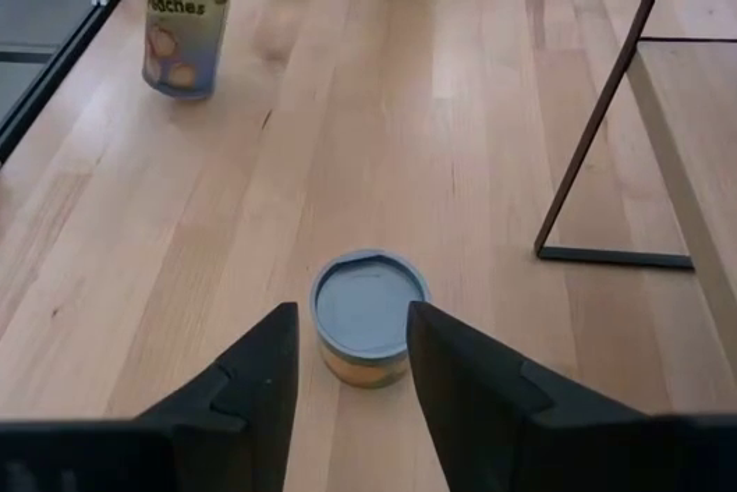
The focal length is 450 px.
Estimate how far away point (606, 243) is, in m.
0.32
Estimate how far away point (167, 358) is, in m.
0.30
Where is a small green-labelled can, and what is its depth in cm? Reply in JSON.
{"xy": [360, 312], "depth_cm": 24.2}
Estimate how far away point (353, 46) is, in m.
0.46
